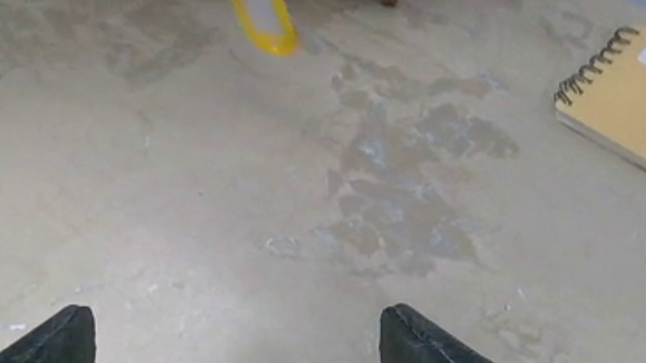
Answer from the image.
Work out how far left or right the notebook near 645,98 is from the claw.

25.5 centimetres to the right

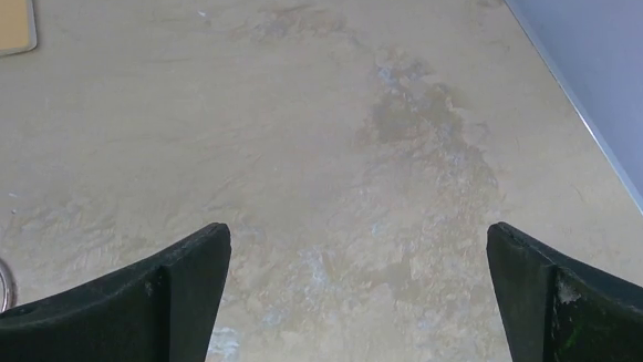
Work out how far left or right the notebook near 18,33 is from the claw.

27.5 centimetres to the left

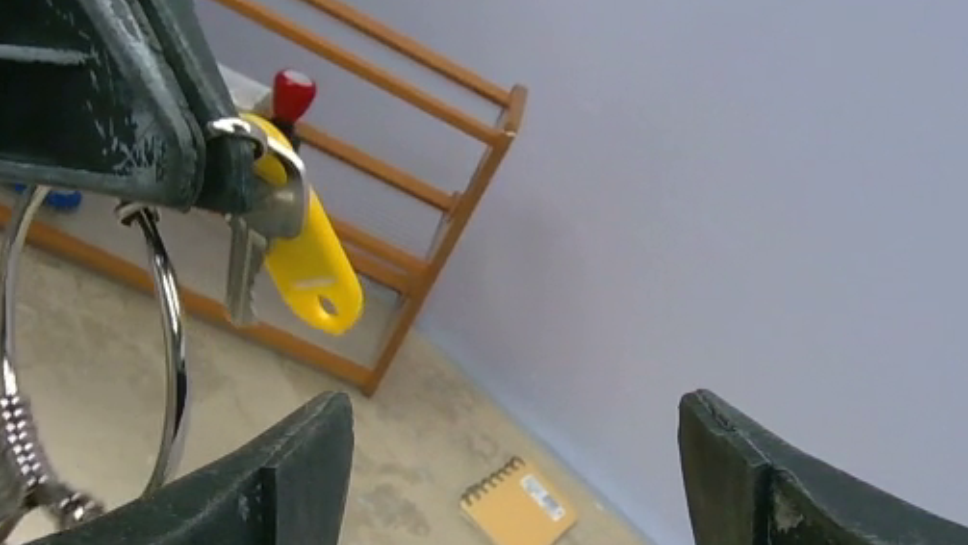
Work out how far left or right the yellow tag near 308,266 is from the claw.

4.3 centimetres to the left

